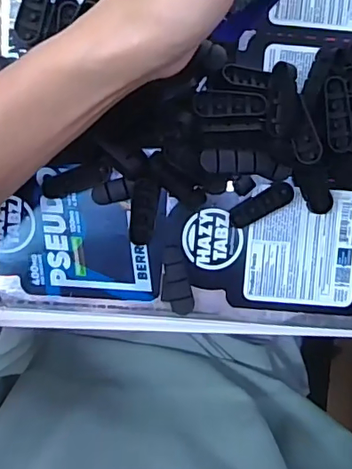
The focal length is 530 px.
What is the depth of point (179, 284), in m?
0.368
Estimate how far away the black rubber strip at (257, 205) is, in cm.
36.8
